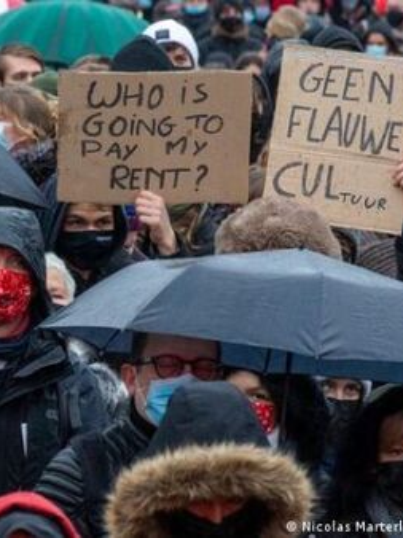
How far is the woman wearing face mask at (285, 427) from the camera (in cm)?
1599.4
